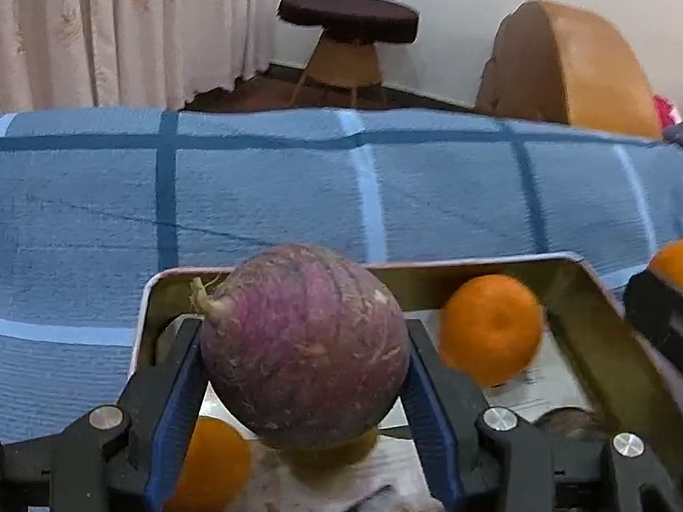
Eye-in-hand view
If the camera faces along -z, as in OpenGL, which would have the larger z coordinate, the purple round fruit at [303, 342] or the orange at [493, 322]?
the purple round fruit
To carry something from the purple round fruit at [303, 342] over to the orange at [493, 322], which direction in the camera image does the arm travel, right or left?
right
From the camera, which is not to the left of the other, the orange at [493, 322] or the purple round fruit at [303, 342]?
the orange
